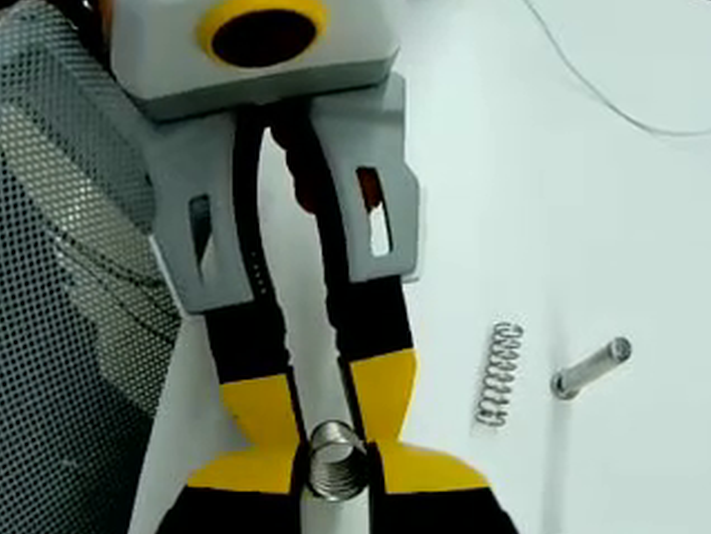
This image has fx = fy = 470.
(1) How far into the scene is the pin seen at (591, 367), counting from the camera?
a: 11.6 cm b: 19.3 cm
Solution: b
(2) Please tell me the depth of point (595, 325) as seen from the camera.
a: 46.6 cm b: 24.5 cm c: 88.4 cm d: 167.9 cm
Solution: b
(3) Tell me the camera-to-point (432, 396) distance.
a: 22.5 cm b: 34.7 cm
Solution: a
